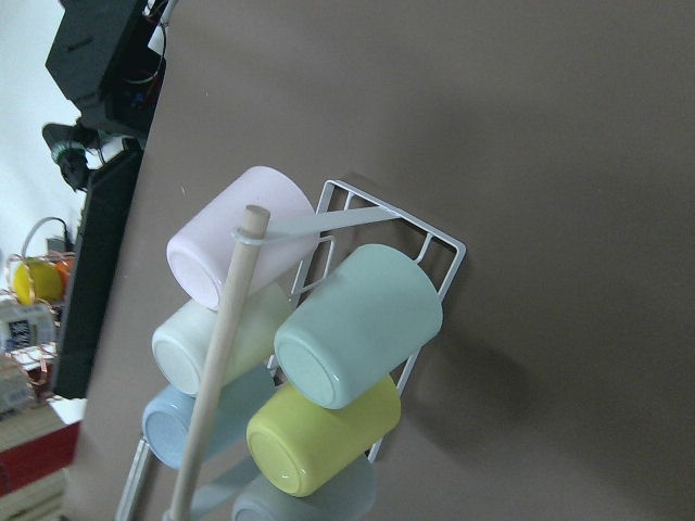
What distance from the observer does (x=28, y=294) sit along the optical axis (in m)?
0.760

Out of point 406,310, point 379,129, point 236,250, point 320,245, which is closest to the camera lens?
point 236,250

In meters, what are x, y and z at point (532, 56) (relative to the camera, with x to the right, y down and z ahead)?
(0.124, -0.139, 0.338)

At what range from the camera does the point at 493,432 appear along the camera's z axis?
39.0cm

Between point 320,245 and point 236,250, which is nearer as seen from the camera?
point 236,250

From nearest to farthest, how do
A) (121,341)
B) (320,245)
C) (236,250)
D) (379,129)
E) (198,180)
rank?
(236,250), (379,129), (320,245), (198,180), (121,341)

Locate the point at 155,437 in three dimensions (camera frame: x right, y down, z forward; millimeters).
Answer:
(-139, 127, 366)

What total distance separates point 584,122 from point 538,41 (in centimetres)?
6.3

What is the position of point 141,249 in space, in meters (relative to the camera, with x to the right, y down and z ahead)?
(-0.249, -0.017, 0.610)

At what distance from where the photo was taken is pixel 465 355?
394 millimetres

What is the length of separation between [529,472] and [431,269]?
0.169 m

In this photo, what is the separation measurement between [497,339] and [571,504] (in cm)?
12.8

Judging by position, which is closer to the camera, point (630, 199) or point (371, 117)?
point (630, 199)

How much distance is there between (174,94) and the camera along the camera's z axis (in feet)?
1.764

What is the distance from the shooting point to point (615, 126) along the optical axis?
317mm

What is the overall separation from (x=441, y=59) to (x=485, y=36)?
0.035m

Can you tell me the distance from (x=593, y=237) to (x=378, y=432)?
0.190 m

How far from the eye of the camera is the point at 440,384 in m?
0.410

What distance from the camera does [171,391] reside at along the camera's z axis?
36.1 centimetres

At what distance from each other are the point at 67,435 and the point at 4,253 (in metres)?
0.462

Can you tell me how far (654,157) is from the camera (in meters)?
0.308

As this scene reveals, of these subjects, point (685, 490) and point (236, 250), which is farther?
point (685, 490)

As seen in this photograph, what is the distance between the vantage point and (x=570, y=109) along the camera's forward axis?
12.99 inches
